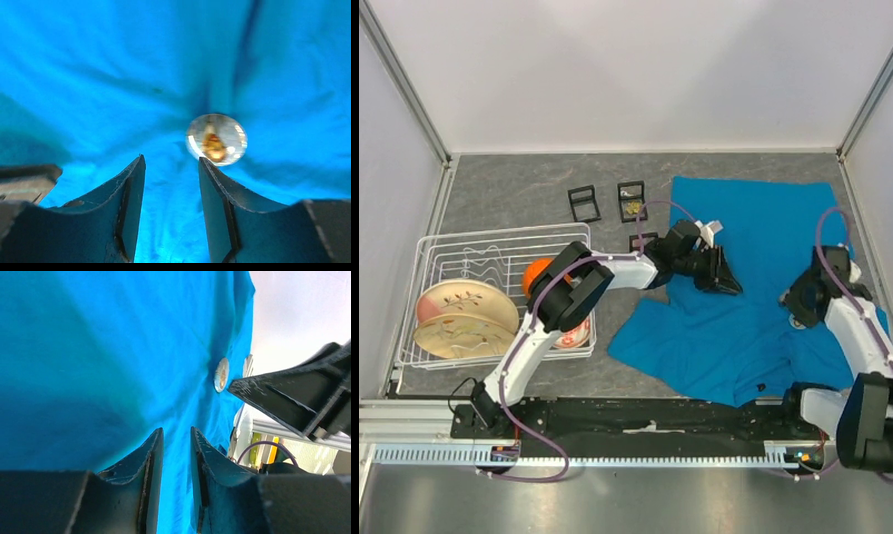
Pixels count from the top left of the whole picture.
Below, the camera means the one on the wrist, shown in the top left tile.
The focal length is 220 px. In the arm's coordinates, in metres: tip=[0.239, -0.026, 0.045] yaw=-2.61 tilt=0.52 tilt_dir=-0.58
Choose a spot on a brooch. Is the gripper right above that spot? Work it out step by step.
Brooch: pixel (216, 138)
Going straight down, the gripper lands at: (180, 143)
Gap right in the image ≈ 0.029 m
Gap up in the image ≈ 0.011 m
Image right, in the arm's axes = (cos(yaw), sin(yaw)) = (cos(-2.61), sin(-2.61)) = (-0.862, -0.507)
Image up, in the arm's axes = (-sin(yaw), cos(yaw)) = (0.507, -0.862)
Move = gap right × image right + gap up × image up = 0.029 × (-0.862, -0.507) + 0.011 × (0.507, -0.862) = (-0.019, -0.024) m
Goal = tip + move = (0.239, -0.026) + (-0.019, -0.024) = (0.220, -0.050) m
Length of the move = √((-0.019)² + (-0.024)²) = 0.031 m
Lined up (within 0.02 m)? 0.031 ≥ 0.02, so no
